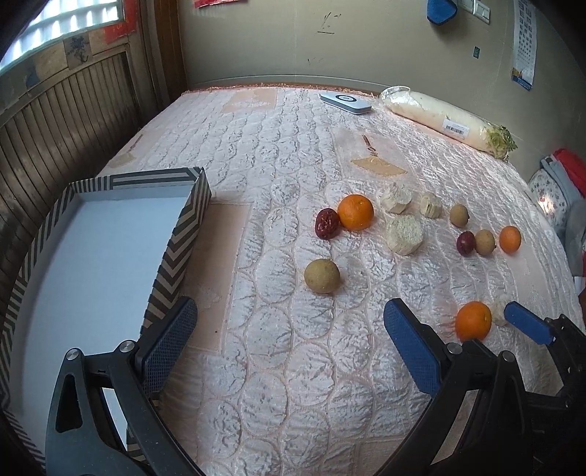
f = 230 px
### Is the spot at pixel (240,370) more distant from the camera than 30 cm?
A) Yes B) No
B)

### Give me the depth of the striped box at pixel (183,234).
A) 15.6 cm B) 7.3 cm
A)

### Find the distance between the spot at pixel (210,425) and the striped box at pixel (183,234).
A) 3.4 cm B) 27.4 cm C) 13.7 cm D) 6.8 cm
C)

### is the camera less than 37 cm away from the spot at pixel (105,212)
A) Yes B) No
A)

